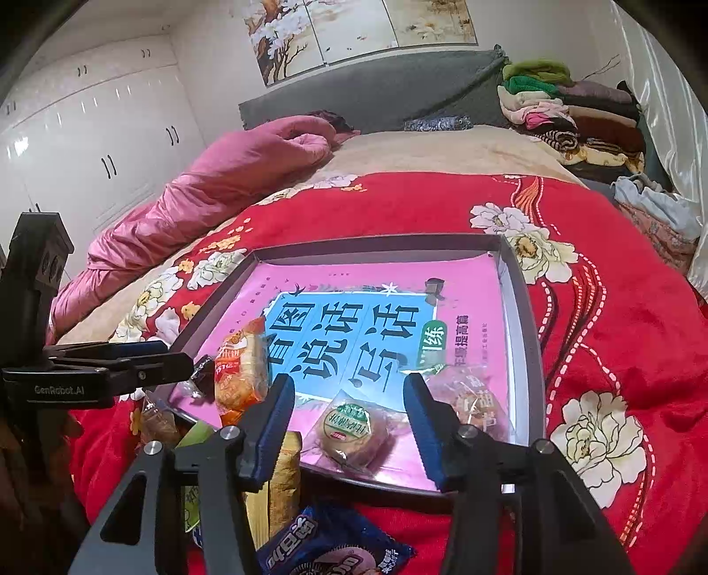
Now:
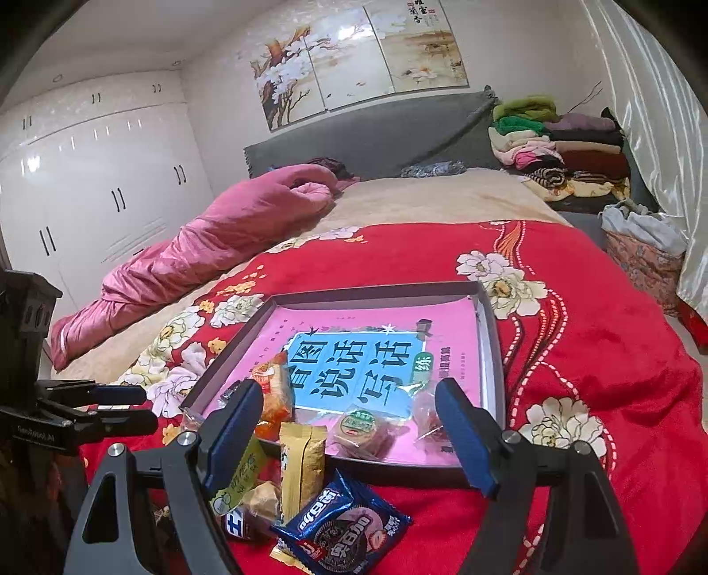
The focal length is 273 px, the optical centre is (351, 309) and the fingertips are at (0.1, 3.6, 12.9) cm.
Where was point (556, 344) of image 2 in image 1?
[596, 323]
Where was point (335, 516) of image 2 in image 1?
[313, 557]
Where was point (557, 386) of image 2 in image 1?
[599, 377]
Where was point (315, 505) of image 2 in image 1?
[286, 537]
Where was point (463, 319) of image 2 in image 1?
[483, 280]
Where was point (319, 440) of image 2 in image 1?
[291, 451]
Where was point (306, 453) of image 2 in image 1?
[276, 467]
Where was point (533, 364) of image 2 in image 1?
[572, 346]
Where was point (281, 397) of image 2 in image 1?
[252, 379]
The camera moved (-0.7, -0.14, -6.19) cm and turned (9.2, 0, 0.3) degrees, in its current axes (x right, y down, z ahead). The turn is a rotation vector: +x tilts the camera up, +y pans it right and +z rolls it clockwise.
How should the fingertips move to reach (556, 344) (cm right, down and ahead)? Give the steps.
Same point in image 1: (596, 323)
Lens distortion: too large to triangulate
Depth by eye ≈ 20.3 cm
Right of the camera ≈ 19.5 cm
Down from the camera ≈ 3.3 cm
Offset = (right, down, depth) − fingertips = (19.5, 3.3, 20.3) − (0.1, 3.6, 12.9) = (19.4, -0.3, 7.4) cm
Between the fingers? no
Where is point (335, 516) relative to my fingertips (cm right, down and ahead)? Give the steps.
Same point in image 1: (313, 557)
Lens distortion: too large to triangulate
Depth by eye ≈ 12.2 cm
Right of the camera ≈ -0.9 cm
Down from the camera ≈ 11.8 cm
Offset = (right, down, depth) − fingertips = (-0.9, 11.8, 12.2) − (0.1, 3.6, 12.9) = (-1.0, 8.2, -0.7) cm
Between the fingers? no
